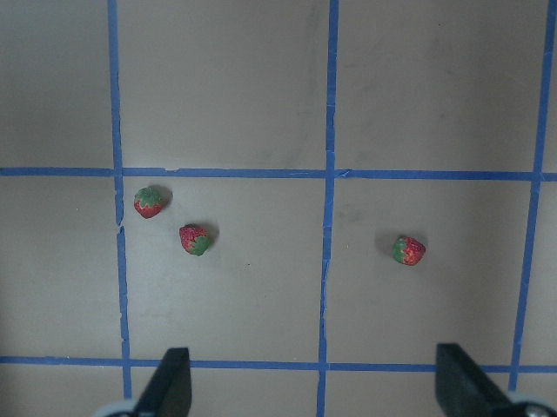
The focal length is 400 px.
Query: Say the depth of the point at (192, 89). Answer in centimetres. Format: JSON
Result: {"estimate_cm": 44.8}
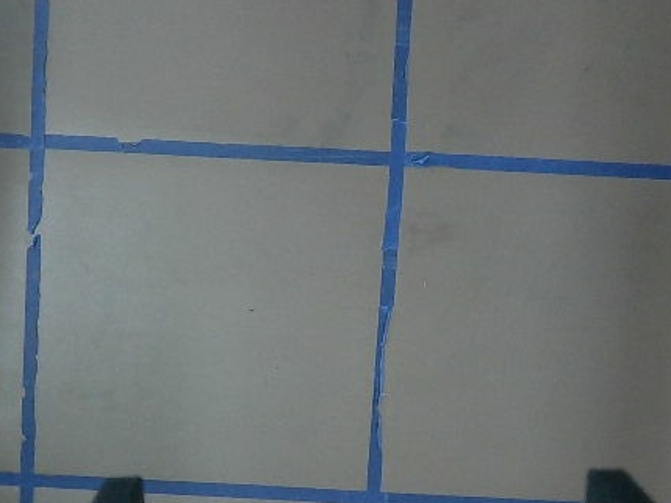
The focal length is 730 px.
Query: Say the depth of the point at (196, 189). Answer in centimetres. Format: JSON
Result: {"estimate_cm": 48.6}
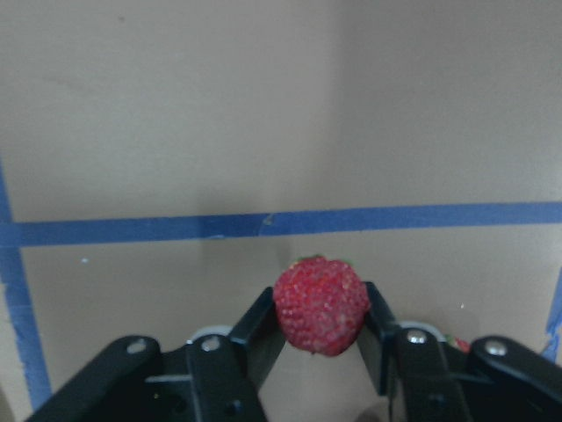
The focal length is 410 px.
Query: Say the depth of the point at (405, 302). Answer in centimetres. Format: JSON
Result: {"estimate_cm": 18.1}
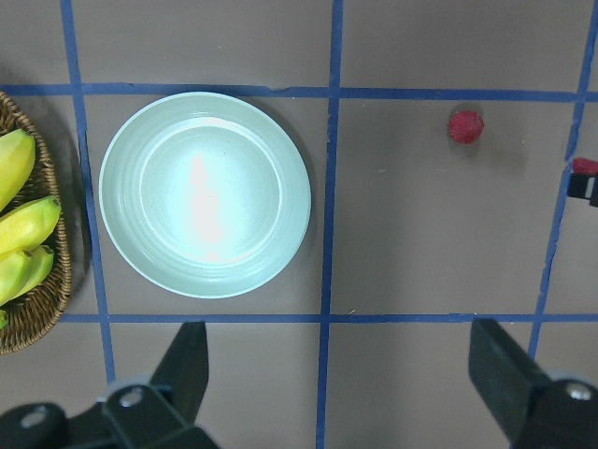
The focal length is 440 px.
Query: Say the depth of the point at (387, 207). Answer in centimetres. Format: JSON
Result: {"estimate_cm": 44.2}
